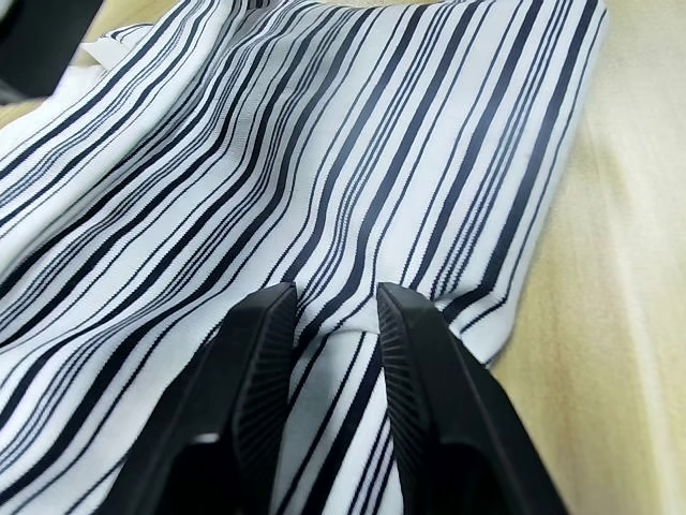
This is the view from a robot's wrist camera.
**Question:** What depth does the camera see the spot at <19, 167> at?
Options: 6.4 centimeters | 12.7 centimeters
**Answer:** 12.7 centimeters

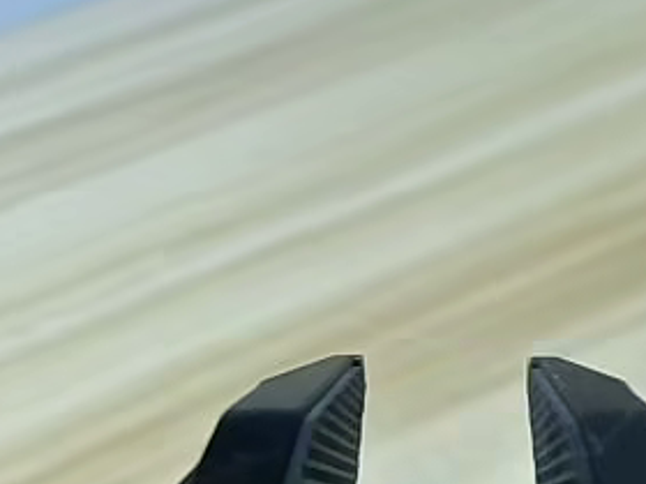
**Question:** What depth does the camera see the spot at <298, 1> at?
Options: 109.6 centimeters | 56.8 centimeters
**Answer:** 56.8 centimeters

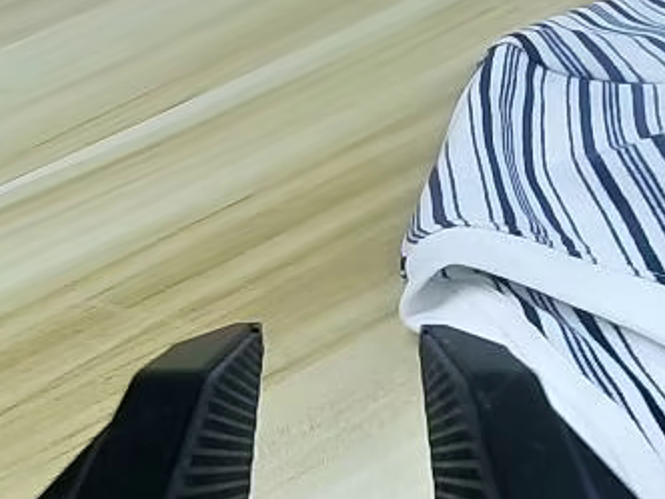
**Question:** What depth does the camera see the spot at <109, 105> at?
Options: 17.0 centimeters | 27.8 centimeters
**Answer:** 27.8 centimeters

